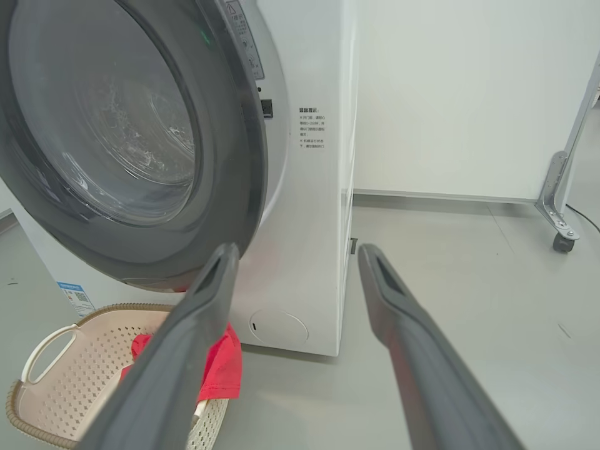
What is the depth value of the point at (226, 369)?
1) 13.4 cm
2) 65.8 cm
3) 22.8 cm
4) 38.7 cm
4

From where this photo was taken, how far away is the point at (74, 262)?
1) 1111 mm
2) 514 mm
2

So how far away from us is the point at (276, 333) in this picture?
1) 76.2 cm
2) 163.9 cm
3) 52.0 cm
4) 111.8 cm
3

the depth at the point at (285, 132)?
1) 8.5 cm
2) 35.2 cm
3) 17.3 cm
2

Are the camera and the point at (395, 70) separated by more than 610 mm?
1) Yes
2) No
1

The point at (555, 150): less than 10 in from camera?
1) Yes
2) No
2

